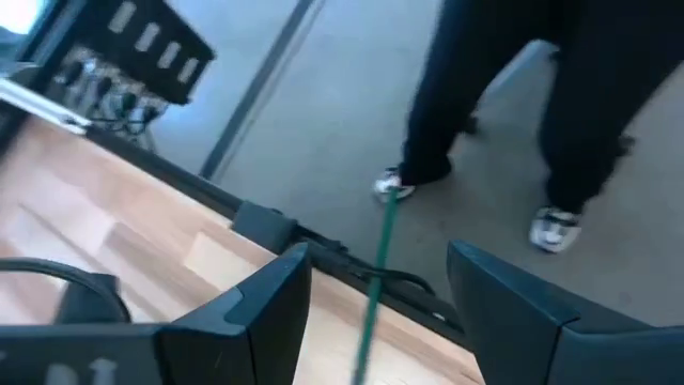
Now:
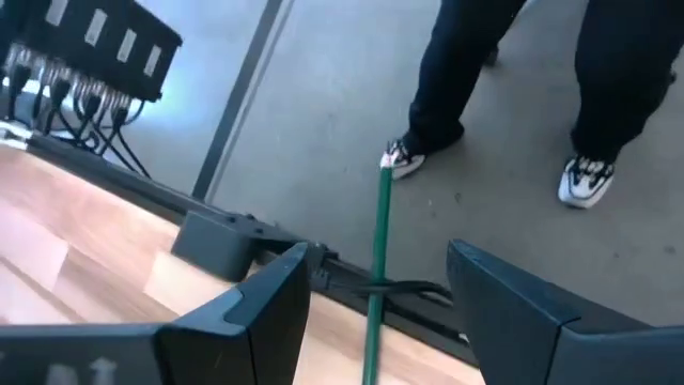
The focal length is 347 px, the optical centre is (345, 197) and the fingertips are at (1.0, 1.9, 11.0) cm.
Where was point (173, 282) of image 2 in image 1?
[210, 259]
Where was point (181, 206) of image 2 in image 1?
[224, 199]
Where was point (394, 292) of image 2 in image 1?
[390, 278]
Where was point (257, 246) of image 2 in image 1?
[296, 231]
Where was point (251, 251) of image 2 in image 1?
[291, 235]
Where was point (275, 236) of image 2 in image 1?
[305, 227]
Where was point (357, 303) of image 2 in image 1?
[360, 284]
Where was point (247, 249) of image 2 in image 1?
[289, 232]
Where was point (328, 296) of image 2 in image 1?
[336, 277]
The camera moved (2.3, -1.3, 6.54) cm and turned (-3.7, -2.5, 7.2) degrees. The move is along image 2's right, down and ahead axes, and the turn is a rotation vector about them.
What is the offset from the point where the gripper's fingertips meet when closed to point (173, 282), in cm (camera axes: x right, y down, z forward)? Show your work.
Match in image 1: (210, 259)
Lens distortion: small
With the camera's turn undone = (210, 259) rotated by (3.7, 2.5, -7.2) degrees = (236, 250)
Disparity in x = 236 - 173 = 63 px
Pixels from centre = 236 - 345 = -109 px
Depth = (focal length * move right - pixels from centre * move ahead) / disparity = (347 * 2.3 - (-109) * 6.54) / 63 = (798.1 - (-712.86)) / 63 = 1510.96 / 63 = 24.0 cm
Right of the camera ~ -12.0 cm
Down from the camera ~ 6.0 cm
From the fingertips = (right, down, depth) - fingertips = (-12.0, 6.0, 24.0) - (1.0, 1.9, 11.0) = (-13.0, 4.1, 13.0) cm
If I closed now, would that point be between the fingertips? no
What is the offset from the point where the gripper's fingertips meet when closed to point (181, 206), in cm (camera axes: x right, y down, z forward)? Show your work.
Match in image 1: (224, 199)
Lens distortion: small
With the camera's turn undone = (224, 199) rotated by (3.7, 2.5, -7.2) degrees = (240, 191)
Disparity in x = 240 - 181 = 59 px
Pixels from centre = 240 - 345 = -105 px
Depth = (focal length * move right - pixels from centre * move ahead) / disparity = (347 * 2.3 - (-105) * 6.54) / 59 = (798.1 - (-686.7)) / 59 = 1484.8 / 59 = 25.2 cm
Right of the camera = (x - centre x) * depth / focal length = (181 - 345) * 25.2 / 347 = -11.9 cm
Down from the camera = (y - centre y) * depth / focal length = (206 - 197) * 25.2 / 347 = 0.7 cm
From the fingertips = (right, down, depth) - fingertips = (-11.9, 0.7, 25.2) - (1.0, 1.9, 11.0) = (-12.9, -1.2, 14.2) cm
If I closed now, would that point be between the fingertips? no
